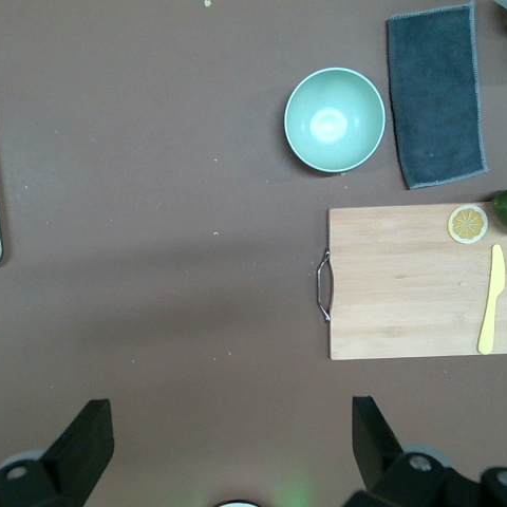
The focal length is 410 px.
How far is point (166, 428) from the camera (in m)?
0.674
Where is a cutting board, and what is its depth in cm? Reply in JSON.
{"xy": [409, 296], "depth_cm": 62.5}
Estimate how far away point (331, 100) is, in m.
0.565
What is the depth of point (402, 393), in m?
0.659
